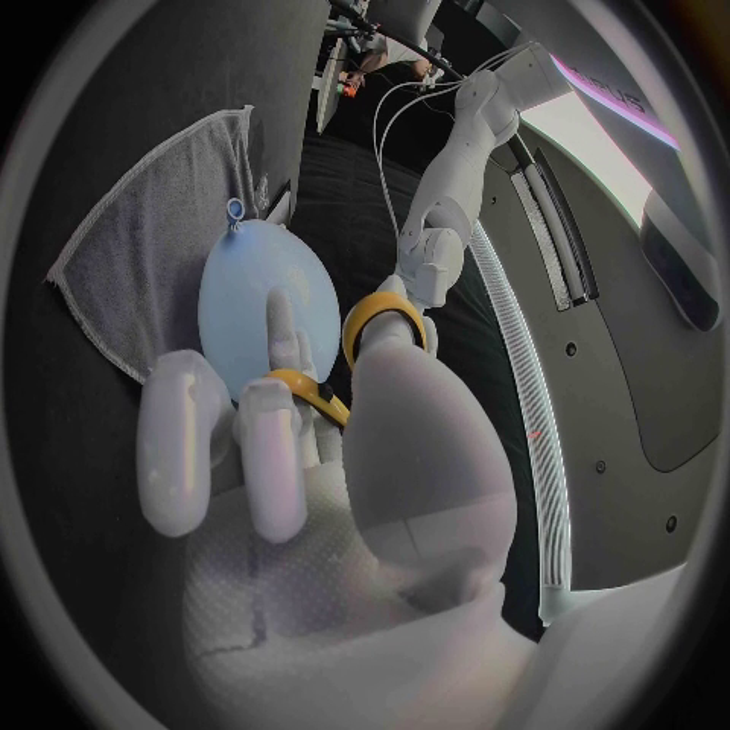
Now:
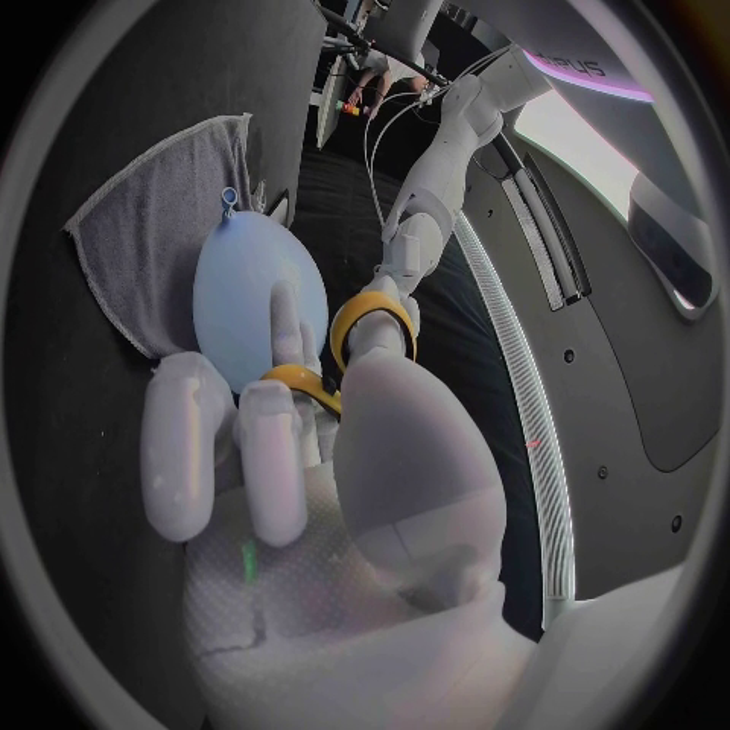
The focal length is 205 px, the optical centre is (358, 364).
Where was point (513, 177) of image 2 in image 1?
[522, 171]
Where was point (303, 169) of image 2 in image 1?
[303, 156]
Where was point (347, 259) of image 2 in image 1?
[349, 247]
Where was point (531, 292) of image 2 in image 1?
[534, 284]
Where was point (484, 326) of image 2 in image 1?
[486, 316]
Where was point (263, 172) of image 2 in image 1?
[265, 165]
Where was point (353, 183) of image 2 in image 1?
[354, 168]
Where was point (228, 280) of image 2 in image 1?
[237, 299]
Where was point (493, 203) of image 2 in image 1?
[497, 191]
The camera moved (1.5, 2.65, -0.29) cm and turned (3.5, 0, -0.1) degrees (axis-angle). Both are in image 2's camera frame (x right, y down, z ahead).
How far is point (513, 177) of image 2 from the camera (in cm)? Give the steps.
Match in image 1: (522, 171)
Lens distortion: too large to triangulate
Depth by eye ≈ 42.9 cm
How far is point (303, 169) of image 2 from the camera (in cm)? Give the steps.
Match in image 1: (303, 156)
Lens distortion: too large to triangulate
Depth by eye ≈ 162.2 cm
